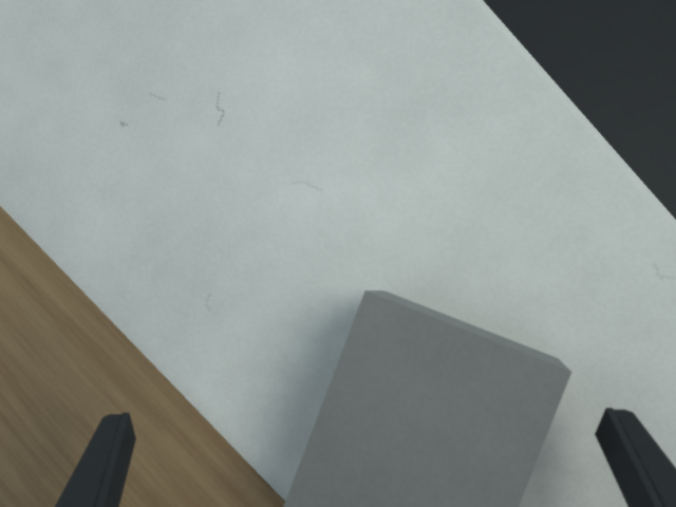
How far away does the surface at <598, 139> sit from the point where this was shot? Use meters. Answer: 0.134 m
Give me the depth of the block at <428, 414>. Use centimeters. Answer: 11.5 cm
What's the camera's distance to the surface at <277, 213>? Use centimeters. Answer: 14.9 cm
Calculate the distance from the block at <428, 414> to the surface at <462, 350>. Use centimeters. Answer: 1.3 cm
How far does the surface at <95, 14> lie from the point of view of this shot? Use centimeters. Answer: 16.5 cm
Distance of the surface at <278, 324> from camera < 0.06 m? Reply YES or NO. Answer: NO
